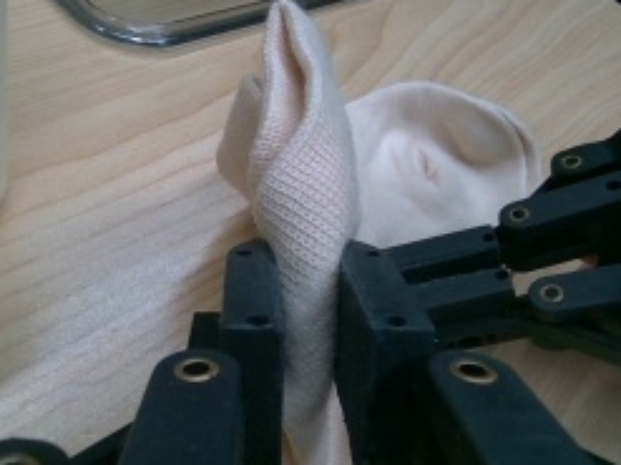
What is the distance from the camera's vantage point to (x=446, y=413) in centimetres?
6.5

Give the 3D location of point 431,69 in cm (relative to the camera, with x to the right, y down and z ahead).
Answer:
(5.8, -8.0, 28.0)

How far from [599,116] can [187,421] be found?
31.4 cm

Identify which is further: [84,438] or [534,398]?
[84,438]

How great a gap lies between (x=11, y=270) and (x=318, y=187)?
89mm

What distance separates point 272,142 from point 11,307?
0.080 meters

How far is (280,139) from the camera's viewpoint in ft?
0.358

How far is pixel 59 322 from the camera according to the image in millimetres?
132

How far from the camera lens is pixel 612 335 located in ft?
0.417

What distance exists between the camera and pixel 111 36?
0.679 ft

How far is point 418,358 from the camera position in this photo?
0.249 feet

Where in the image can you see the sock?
(307, 167)

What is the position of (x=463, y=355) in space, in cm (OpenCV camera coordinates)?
(2.0, 1.6, 7.4)

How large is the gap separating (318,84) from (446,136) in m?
0.094

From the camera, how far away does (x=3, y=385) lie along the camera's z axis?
118mm

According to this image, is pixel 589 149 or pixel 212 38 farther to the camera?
pixel 212 38

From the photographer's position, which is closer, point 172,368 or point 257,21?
point 172,368

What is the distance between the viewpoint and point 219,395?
0.064 metres
